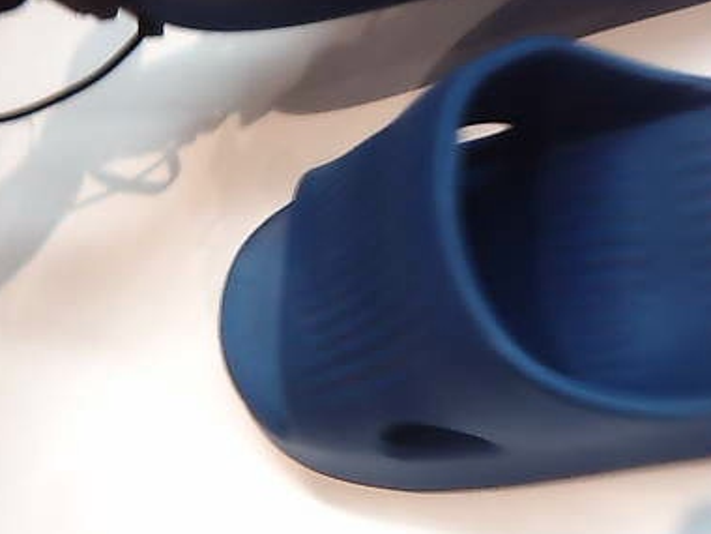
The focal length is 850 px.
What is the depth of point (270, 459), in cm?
30.7
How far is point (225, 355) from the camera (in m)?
0.308
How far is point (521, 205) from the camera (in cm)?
26.5
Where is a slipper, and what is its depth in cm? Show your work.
Location: (674, 265)
Endpoints: (626, 60), (629, 464)
Span in pixels = √((629 - 626)² + (464 - 60)²) = 404 px
Physical span ≈ 11.0 cm
Distance = focal length × physical span / span in pixels = 850 × 11.0 / 404 = 23.1 cm
